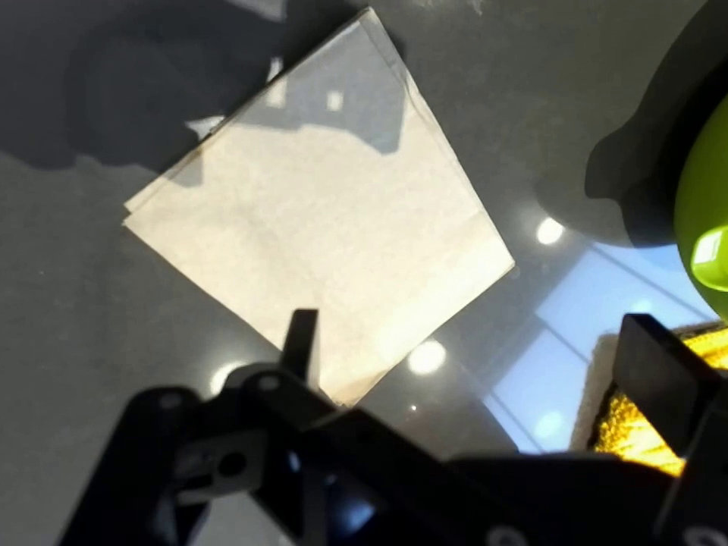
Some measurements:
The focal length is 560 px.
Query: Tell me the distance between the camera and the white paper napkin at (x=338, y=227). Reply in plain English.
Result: Roughly 10.7 inches.
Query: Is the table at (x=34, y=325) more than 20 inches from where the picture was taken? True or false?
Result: false
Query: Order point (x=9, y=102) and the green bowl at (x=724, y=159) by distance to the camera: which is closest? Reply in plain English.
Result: That would be point (x=9, y=102).
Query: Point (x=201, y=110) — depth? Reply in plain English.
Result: Around 8.9 inches.
